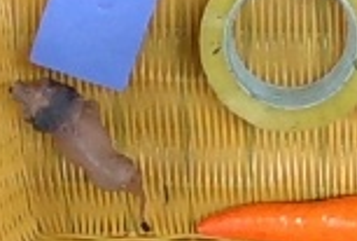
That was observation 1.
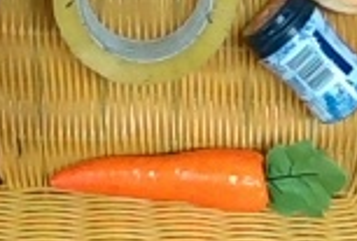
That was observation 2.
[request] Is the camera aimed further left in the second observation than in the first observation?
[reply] No
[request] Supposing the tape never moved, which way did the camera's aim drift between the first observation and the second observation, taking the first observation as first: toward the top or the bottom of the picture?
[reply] The bottom
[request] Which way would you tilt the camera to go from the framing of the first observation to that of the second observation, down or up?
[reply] Down
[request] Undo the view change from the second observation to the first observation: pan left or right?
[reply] Right
